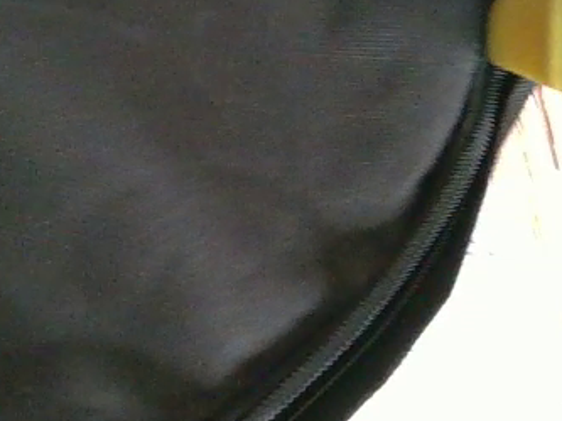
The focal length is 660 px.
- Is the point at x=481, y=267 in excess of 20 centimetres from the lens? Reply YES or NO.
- YES
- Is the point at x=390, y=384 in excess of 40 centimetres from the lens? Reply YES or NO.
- NO
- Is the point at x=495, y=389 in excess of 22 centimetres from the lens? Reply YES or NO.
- YES
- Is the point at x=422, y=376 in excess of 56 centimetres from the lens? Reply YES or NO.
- NO
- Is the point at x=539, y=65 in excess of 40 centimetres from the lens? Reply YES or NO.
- NO
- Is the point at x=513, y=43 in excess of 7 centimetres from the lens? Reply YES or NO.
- YES
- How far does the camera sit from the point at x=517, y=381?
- Maybe 35.2 centimetres.
